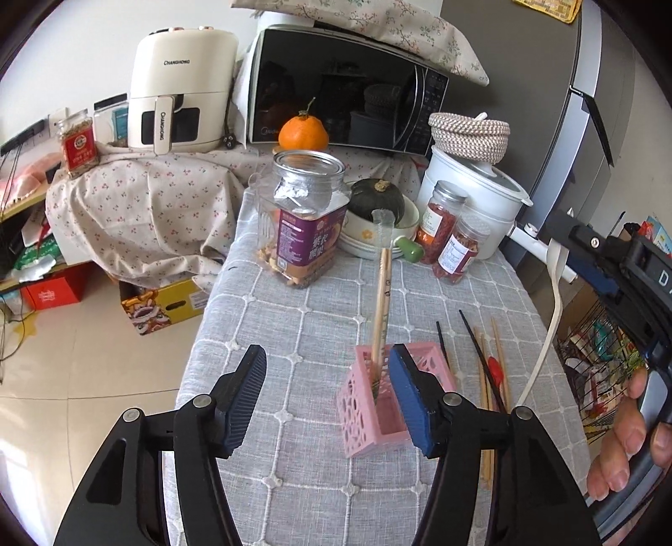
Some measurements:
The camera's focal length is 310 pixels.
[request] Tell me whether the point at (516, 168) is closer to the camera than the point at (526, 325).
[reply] no
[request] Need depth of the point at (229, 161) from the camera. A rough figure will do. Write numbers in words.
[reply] forty-seven centimetres
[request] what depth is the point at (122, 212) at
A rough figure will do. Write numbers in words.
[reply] forty centimetres
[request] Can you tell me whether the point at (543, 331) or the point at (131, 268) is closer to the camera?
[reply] the point at (543, 331)
